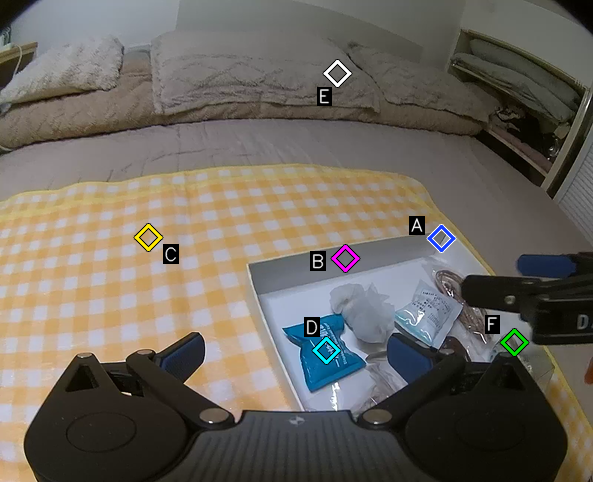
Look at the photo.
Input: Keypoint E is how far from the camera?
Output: 70.7cm
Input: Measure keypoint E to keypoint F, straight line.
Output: 85.5cm
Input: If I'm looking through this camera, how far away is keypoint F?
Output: 25.7cm
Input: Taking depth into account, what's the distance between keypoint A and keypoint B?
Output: 18.5cm
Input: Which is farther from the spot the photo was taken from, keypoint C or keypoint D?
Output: keypoint C
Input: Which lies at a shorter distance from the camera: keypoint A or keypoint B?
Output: keypoint B
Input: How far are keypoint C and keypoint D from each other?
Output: 25.6cm
